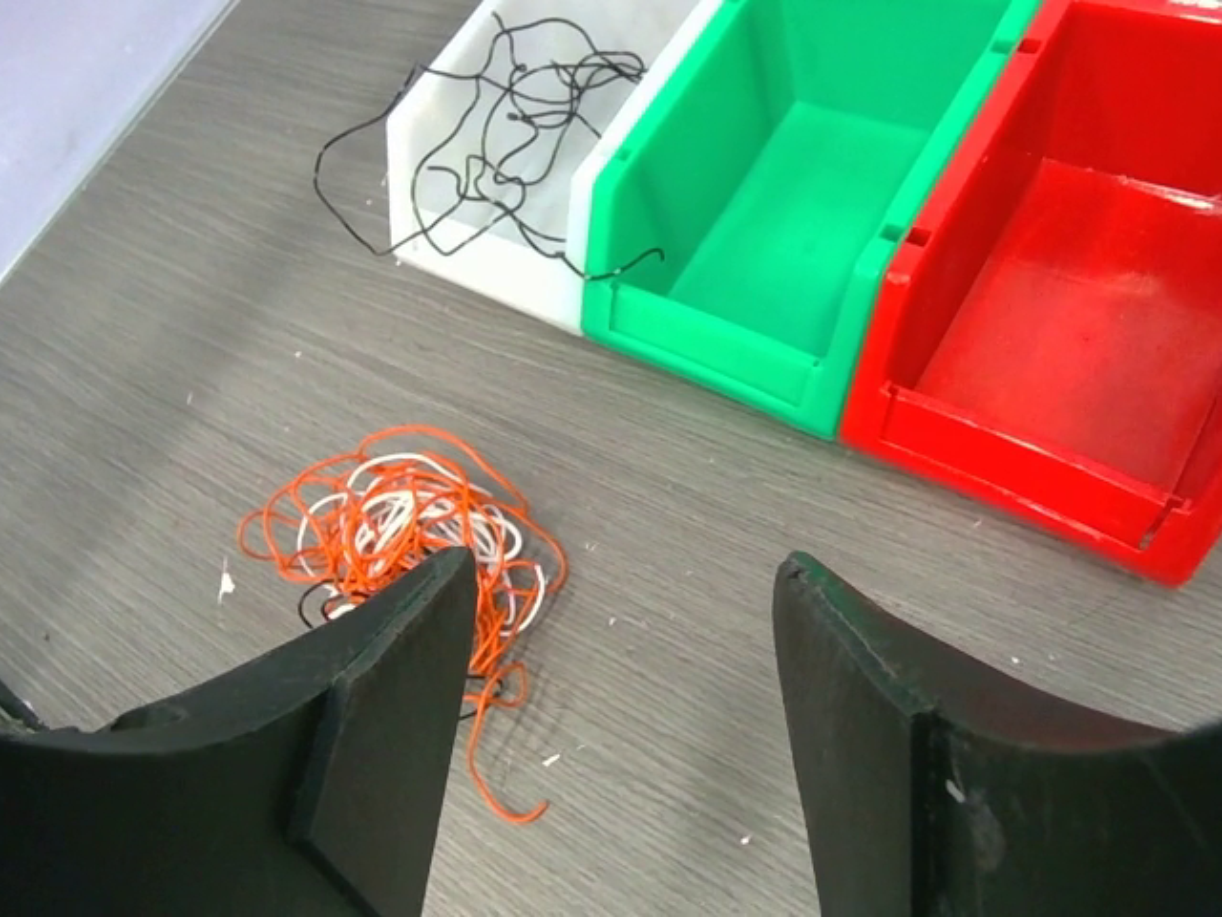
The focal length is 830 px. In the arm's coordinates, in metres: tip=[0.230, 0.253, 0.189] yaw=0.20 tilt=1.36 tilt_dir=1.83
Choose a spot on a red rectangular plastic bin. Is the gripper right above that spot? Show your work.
Red rectangular plastic bin: pixel (1098, 358)
Spot straight below the gripper: (767, 731)
Offset right in the image ~ 0.141 m
Offset up in the image ~ 0.130 m
Image right, in the arm's axes = (cos(yaw), sin(yaw)) = (cos(0.20), sin(0.20)) = (0.980, 0.199)
Image up, in the arm's axes = (-sin(yaw), cos(yaw)) = (-0.199, 0.980)
Move = offset right * image right + offset up * image up = 0.141 * (0.980, 0.199) + 0.130 * (-0.199, 0.980) = (0.112, 0.155) m
New position = tip + move = (0.230, 0.253) + (0.112, 0.155) = (0.342, 0.408) m
Distance to move = sqrt(0.112**2 + 0.155**2) = 0.191 m
Lined up (within 0.02 m)? 0.191 >= 0.02, so no
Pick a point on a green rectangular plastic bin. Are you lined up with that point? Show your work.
Green rectangular plastic bin: pixel (778, 163)
Spot straight below the gripper: (767, 731)
Offset right in the image ~ 0.029 m
Offset up in the image ~ 0.262 m
Image right, in the arm's axes = (cos(yaw), sin(yaw)) = (cos(0.20), sin(0.20)) = (0.980, 0.199)
Image up, in the arm's axes = (-sin(yaw), cos(yaw)) = (-0.199, 0.980)
Move = offset right * image right + offset up * image up = 0.029 * (0.980, 0.199) + 0.262 * (-0.199, 0.980) = (-0.024, 0.263) m
New position = tip + move = (0.230, 0.253) + (-0.024, 0.263) = (0.206, 0.516) m
Distance to move = sqrt((-0.024)**2 + 0.263**2) = 0.264 m
Lined up (within 0.02 m)? 0.264 >= 0.02, so no
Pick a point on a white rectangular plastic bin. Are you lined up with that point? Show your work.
White rectangular plastic bin: pixel (495, 266)
Spot straight below the gripper: (767, 731)
Offset right in the image ~ -0.100 m
Offset up in the image ~ 0.201 m
Image right, in the arm's axes = (cos(yaw), sin(yaw)) = (cos(0.20), sin(0.20)) = (0.980, 0.199)
Image up, in the arm's axes = (-sin(yaw), cos(yaw)) = (-0.199, 0.980)
Move = offset right * image right + offset up * image up = -0.100 * (0.980, 0.199) + 0.201 * (-0.199, 0.980) = (-0.138, 0.177) m
New position = tip + move = (0.230, 0.253) + (-0.138, 0.177) = (0.092, 0.430) m
Distance to move = sqrt((-0.138)**2 + 0.177**2) = 0.224 m
Lined up (within 0.02 m)? 0.224 >= 0.02, so no
